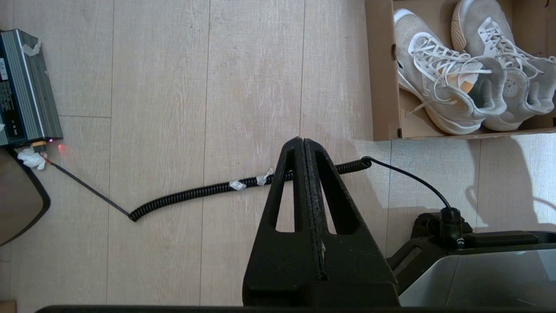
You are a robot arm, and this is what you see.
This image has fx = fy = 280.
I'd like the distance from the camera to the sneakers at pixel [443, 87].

I'd estimate 0.520 m.

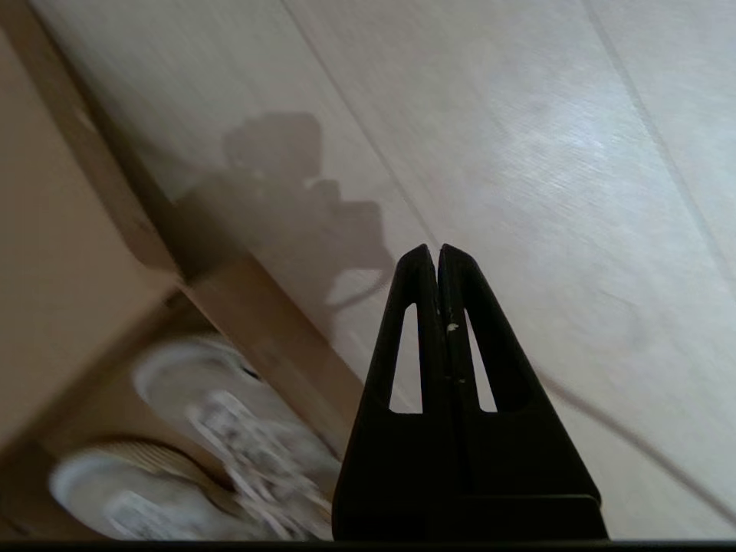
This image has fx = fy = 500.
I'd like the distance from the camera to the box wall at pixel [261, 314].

I'd estimate 0.418 m.

